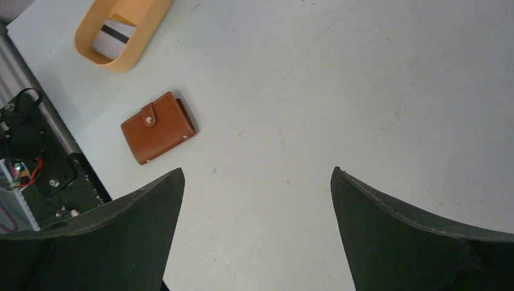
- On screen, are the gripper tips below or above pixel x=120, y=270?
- Above
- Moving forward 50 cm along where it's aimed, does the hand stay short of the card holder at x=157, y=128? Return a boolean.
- False
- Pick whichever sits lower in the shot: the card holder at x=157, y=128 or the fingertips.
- The fingertips
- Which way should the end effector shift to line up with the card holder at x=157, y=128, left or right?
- Left
